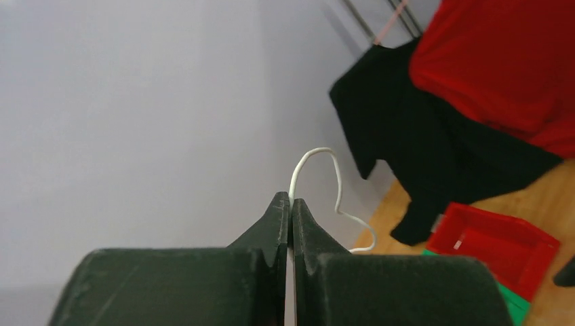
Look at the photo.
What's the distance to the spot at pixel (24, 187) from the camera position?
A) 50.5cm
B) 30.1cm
A)
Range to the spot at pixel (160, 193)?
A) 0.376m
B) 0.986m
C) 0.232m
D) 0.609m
D)
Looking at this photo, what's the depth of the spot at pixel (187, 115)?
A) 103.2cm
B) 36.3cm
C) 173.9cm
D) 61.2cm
D)
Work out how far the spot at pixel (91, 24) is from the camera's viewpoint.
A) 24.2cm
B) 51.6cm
B)
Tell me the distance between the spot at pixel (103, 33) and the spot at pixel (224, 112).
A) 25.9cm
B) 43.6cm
A)
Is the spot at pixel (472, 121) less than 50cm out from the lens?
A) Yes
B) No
B)
